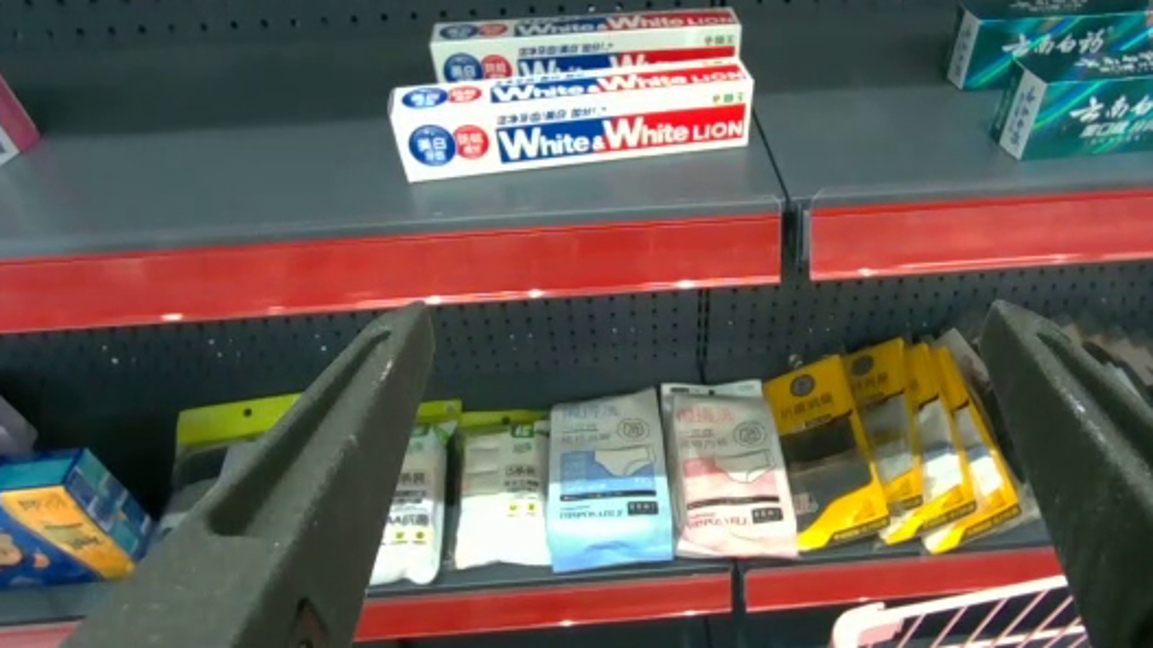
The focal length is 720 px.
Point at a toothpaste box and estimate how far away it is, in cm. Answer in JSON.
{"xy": [515, 47], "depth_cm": 47.6}
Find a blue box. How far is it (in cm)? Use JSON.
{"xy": [49, 524], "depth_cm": 64.4}
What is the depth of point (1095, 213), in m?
0.405
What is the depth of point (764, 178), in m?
0.407
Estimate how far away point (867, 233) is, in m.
0.395
